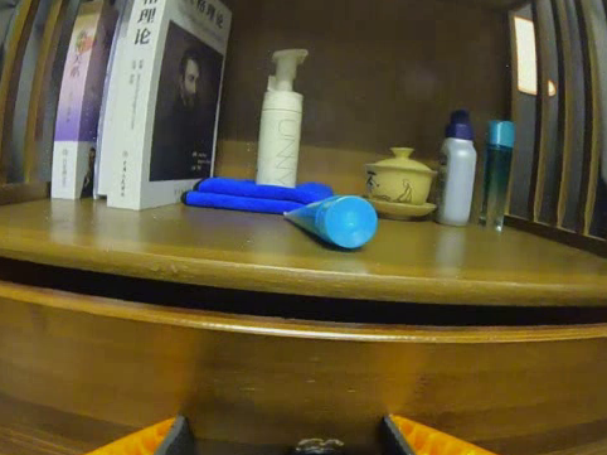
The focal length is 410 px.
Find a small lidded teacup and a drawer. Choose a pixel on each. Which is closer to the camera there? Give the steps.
Small lidded teacup: at (401, 179), depth ≈ 39.4 cm
Drawer: at (275, 383), depth ≈ 13.5 cm
Comparison: 13.5 < 39.4
Answer: drawer
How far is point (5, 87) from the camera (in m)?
0.257
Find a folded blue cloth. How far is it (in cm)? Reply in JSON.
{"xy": [256, 192], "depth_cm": 37.6}
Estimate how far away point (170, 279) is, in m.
0.188
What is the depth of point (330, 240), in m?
0.234
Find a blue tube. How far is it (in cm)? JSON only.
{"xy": [338, 219], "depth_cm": 23.0}
